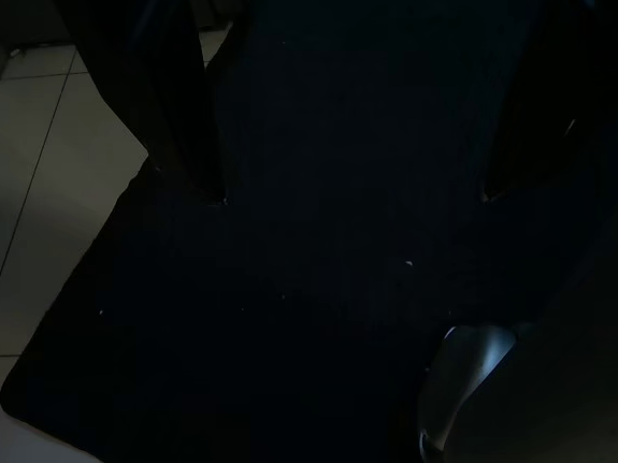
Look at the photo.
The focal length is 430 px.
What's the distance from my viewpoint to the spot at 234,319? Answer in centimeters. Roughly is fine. Estimated at 64 centimeters.
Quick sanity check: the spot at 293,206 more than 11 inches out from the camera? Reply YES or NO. YES
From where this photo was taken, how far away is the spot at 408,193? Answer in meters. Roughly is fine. That's 0.68 meters.
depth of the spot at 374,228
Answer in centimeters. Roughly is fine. The spot at 374,228 sits about 66 centimeters away.
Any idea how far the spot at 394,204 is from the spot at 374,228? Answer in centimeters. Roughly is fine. Just about 5 centimeters.
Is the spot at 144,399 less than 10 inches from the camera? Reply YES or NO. NO
